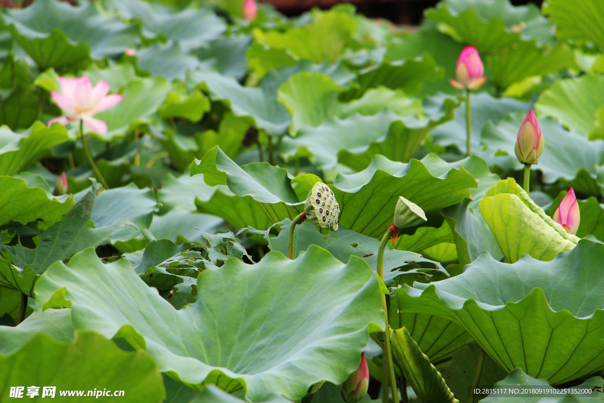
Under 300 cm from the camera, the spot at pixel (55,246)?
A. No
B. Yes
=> B. Yes
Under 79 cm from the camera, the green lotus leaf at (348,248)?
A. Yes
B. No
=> B. No
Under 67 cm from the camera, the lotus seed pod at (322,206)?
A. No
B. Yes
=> A. No
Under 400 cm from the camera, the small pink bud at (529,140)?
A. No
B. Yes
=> B. Yes
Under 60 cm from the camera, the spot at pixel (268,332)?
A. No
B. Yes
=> A. No
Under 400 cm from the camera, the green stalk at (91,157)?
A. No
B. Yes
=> B. Yes
